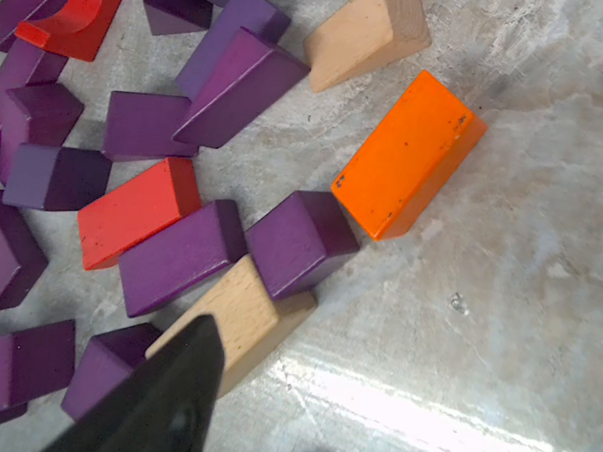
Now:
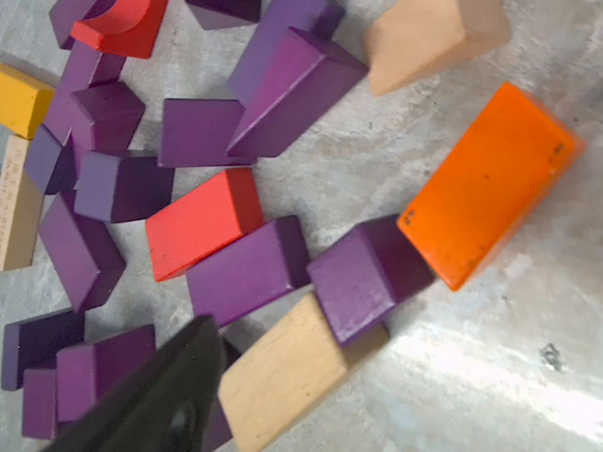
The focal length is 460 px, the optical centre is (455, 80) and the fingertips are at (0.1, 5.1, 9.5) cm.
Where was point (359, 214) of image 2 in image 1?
[295, 196]
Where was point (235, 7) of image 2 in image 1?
[188, 13]
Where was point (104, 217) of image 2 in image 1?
[36, 206]
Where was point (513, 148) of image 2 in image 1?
[428, 121]
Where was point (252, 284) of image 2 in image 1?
[187, 262]
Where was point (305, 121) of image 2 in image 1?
[249, 114]
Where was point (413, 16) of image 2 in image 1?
[350, 22]
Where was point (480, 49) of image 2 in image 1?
[406, 51]
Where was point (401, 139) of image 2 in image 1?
[336, 128]
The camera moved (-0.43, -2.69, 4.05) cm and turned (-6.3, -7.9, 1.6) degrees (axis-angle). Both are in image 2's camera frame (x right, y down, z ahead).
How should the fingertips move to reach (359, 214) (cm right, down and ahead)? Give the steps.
In image 1: (295, 196)
Lens distortion: small
Without the rotation = (295, 196) rotated by (6.3, 7.9, -1.6) degrees = (368, 143)
Disparity in y = 143 - 214 = -71 px
Pixels from centre = 143 - 80 = 63 px
Depth = (focal length * move down - pixels from centre * move ahead) / disparity = (460 * (-2.69) - 63 * 4.05) / (-71) = (-1237.4 - 255.15) / (-71) = -1492.55 / (-71) = 21.0 cm
Right of the camera ≈ -4.4 cm
Down from the camera ≈ 5.8 cm
From the fingertips = (right, down, depth) - fingertips = (-4.4, 5.8, 21.0) - (0.1, 5.1, 9.5) = (-4.5, 0.7, 11.5) cm
Between the fingers? no
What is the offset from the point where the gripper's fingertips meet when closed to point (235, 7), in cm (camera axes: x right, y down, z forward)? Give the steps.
In image 1: (188, 13)
Lens distortion: small
Without the rotation = (188, 13) rotated by (6.3, 7.9, -1.6) degrees = (260, -27)
Disparity in y = -27 - 7 = -34 px
Pixels from centre = -27 - 80 = -107 px
Depth = (focal length * move down - pixels from centre * move ahead) / disparity = (460 * (-2.69) - (-107) * 4.05) / (-34) = (-1237.4 - (-433.35)) / (-34) = -804.05 / (-34) = 23.6 cm
Right of the camera ≈ -11.3 cm
Down from the camera ≈ -3.5 cm
From the fingertips = (right, down, depth) - fingertips = (-11.3, -3.5, 23.6) - (0.1, 5.1, 9.5) = (-11.4, -8.6, 14.1) cm
Between the fingers? no
